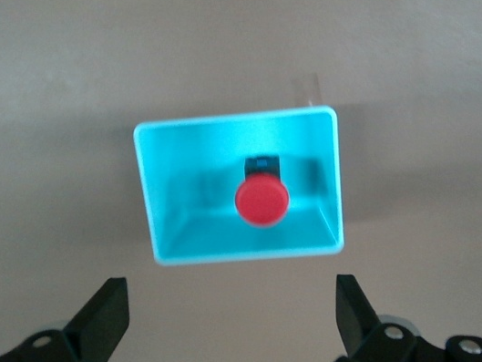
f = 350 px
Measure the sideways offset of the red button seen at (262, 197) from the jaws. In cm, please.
right by 1.5 centimeters
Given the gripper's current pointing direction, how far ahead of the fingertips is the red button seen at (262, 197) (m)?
0.099 meters
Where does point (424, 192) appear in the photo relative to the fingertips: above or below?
above
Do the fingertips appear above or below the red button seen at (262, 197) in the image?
below
